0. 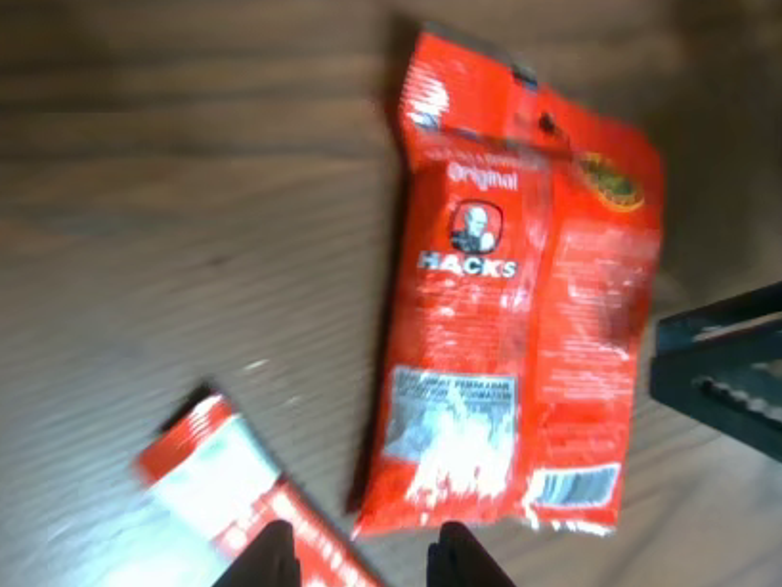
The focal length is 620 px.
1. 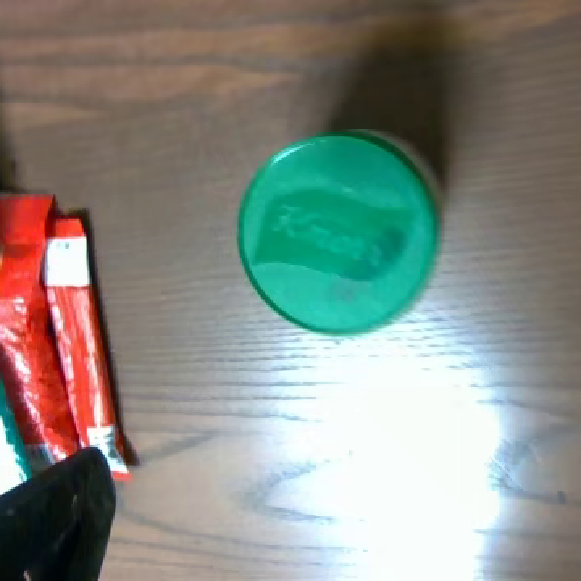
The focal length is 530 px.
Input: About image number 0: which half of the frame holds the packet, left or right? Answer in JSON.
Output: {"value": "right"}
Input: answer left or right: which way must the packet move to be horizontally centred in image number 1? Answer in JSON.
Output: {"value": "right"}
